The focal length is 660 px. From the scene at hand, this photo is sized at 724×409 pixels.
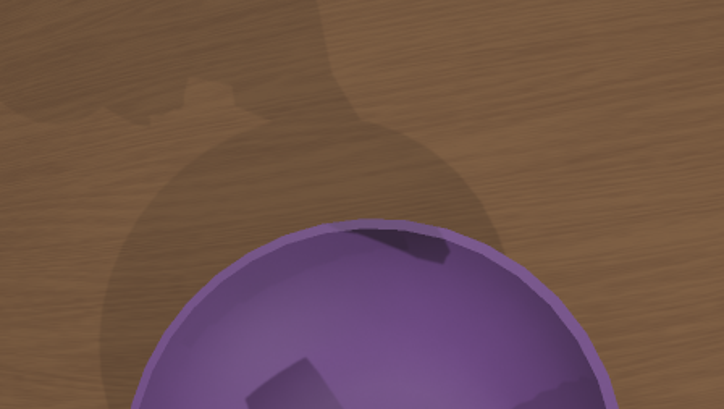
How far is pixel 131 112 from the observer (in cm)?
28.5

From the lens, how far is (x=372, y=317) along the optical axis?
0.208 metres

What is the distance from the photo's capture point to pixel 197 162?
26.4 cm

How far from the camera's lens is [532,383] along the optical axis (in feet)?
0.598

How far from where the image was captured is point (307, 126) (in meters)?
0.255

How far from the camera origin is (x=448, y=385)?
0.200 meters

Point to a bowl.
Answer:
(383, 369)

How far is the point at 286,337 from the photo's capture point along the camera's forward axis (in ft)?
0.689
